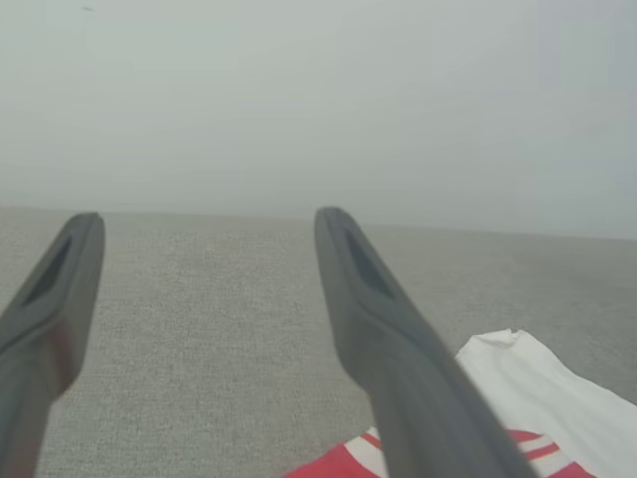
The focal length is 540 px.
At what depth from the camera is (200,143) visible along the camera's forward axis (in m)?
0.65

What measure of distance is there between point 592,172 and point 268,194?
452mm

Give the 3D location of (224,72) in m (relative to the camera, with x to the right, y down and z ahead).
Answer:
(-0.111, -0.198, 0.611)

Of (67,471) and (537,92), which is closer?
(67,471)

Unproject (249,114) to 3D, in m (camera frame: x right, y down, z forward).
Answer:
(-0.085, -0.155, 0.645)

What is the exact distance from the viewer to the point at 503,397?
1.174 feet

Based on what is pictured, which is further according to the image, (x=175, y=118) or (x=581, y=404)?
(x=175, y=118)

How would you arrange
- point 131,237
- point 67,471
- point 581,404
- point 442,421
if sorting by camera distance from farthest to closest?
point 131,237 → point 581,404 → point 67,471 → point 442,421

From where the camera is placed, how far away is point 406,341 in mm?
76

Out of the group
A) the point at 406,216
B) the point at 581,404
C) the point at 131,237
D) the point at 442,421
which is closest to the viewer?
the point at 442,421

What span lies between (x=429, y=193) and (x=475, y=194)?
6.6 centimetres

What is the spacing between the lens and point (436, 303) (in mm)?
436

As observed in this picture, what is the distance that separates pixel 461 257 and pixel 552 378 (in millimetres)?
156

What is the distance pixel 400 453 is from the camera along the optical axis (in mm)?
71

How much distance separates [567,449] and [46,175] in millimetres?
605

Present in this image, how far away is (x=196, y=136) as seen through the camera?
646 mm

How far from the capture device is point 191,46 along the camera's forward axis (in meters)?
0.59

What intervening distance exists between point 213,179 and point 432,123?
0.29 m

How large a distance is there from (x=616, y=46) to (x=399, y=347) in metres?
0.76

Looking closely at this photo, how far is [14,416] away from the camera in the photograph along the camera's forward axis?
2.48 inches

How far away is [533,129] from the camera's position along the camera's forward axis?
735mm

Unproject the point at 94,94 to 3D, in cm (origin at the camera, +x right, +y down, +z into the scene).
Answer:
(-26.6, -17.2, 59.3)

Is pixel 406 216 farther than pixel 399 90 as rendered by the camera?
Yes
